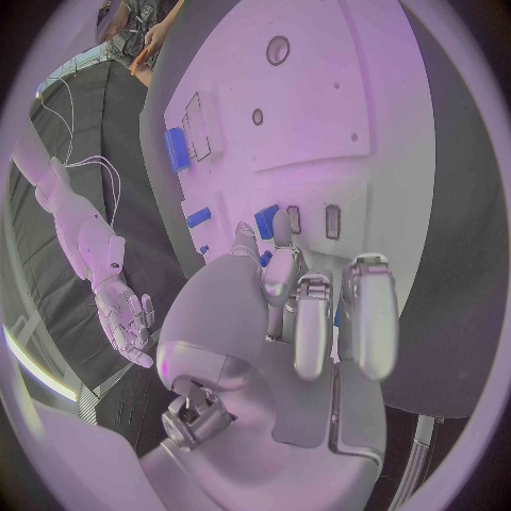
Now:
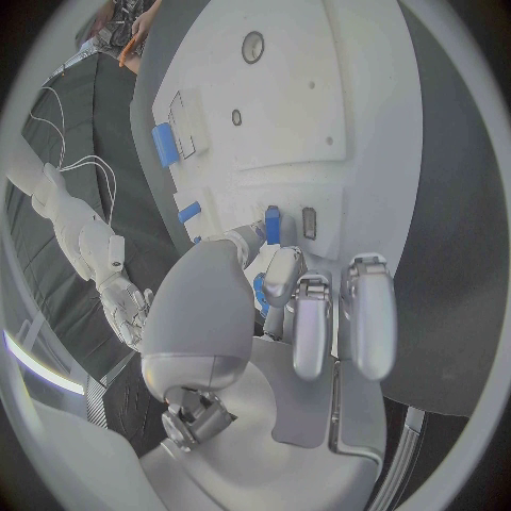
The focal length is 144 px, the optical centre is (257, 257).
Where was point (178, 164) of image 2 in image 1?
[188, 170]
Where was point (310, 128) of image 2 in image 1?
[335, 125]
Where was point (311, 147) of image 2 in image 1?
[336, 144]
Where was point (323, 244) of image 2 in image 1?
[346, 244]
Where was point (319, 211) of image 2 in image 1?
[344, 208]
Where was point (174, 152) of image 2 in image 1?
[184, 158]
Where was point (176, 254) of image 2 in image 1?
[177, 267]
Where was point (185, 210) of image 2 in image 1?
[194, 215]
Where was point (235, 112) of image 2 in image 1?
[257, 111]
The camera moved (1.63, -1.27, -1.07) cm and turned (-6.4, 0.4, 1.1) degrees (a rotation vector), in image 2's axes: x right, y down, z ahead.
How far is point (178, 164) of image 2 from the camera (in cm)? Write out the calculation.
Same point in image 1: (188, 170)
Lens distortion: too large to triangulate
Estimated depth ≈ 23.3 cm
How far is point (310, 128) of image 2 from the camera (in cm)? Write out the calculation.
Same point in image 1: (335, 125)
Lens distortion: too large to triangulate
Estimated depth ≈ 7.7 cm
